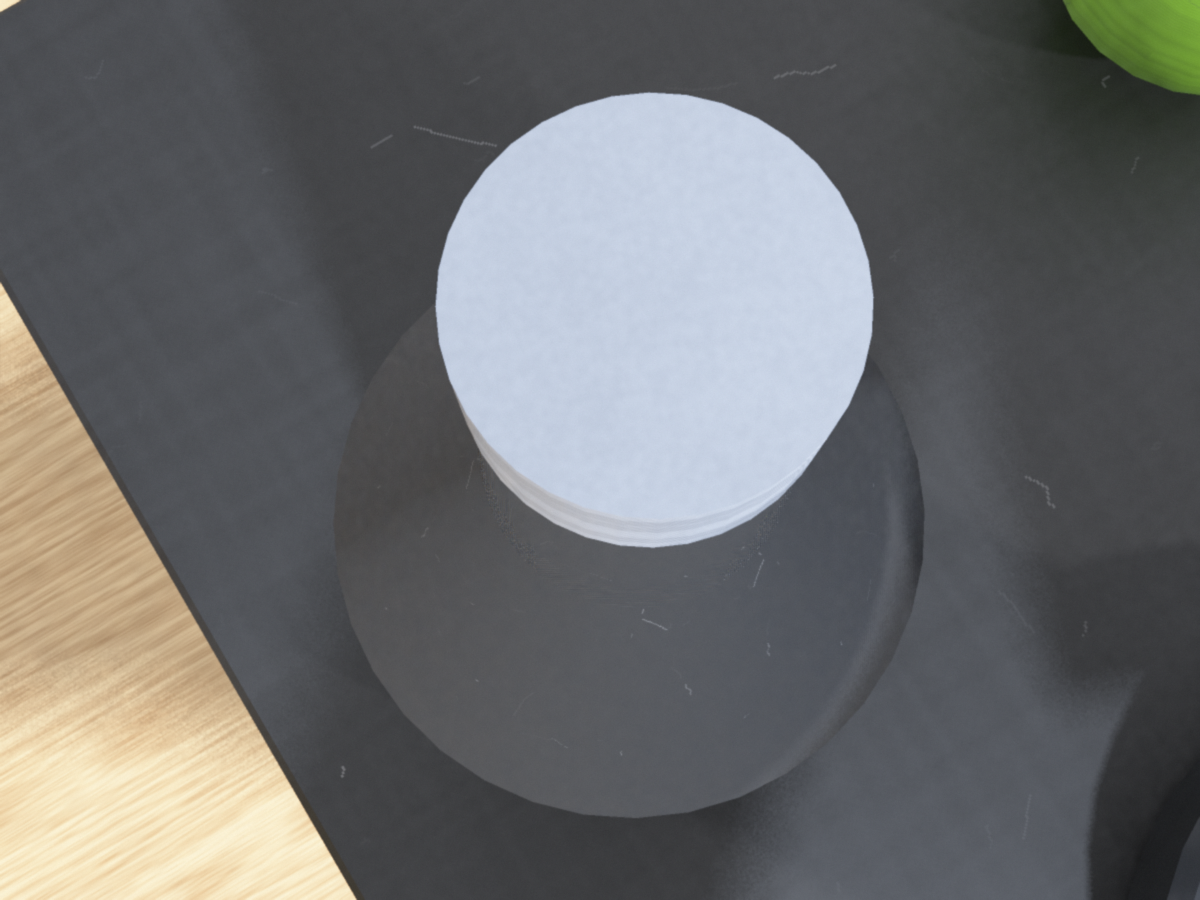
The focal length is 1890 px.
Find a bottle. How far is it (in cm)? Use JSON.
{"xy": [638, 422], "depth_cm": 12.8}
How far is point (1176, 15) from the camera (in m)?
0.395
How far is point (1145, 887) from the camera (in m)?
0.403
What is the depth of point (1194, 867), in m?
0.385
